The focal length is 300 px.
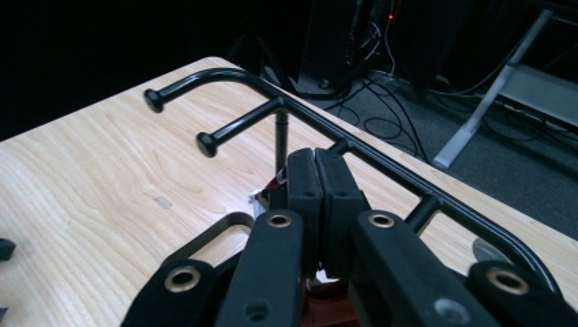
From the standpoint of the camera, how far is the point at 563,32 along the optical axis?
125.7cm

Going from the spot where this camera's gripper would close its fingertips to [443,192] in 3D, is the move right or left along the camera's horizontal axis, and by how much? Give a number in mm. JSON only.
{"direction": "right", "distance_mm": 53}

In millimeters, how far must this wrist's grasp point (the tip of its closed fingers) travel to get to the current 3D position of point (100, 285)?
256

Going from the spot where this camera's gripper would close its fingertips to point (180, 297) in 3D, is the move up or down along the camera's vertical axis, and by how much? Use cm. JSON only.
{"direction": "down", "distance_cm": 1.7}

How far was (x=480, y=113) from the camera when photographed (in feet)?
4.524

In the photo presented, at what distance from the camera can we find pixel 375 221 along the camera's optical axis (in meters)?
0.074

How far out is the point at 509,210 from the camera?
35.8 cm

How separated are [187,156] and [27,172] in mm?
183

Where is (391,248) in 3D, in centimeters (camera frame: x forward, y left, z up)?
(6.3, -2.2, -1.8)

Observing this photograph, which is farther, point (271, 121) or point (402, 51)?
point (402, 51)

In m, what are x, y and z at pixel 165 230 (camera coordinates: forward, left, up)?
(0.307, 0.127, -0.070)

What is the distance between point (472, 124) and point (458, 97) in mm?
325

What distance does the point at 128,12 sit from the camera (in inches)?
39.61

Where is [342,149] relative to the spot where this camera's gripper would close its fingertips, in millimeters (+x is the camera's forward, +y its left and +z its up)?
(23, -16, 15)

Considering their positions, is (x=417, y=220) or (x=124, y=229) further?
(x=124, y=229)

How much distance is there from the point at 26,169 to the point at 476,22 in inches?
73.12

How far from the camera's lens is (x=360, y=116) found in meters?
1.540

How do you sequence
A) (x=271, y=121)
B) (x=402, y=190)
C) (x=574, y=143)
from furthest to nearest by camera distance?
1. (x=574, y=143)
2. (x=271, y=121)
3. (x=402, y=190)

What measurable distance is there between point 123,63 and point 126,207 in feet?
3.137

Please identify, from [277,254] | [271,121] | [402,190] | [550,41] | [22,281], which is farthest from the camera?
[550,41]

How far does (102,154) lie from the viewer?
1.234ft

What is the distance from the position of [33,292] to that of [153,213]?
0.116 m

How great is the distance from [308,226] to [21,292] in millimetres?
312

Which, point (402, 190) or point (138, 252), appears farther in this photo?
point (402, 190)

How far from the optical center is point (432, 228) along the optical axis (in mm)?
332

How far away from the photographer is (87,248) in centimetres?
28.9

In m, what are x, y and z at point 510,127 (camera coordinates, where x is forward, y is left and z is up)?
(1.575, -1.196, 0.198)
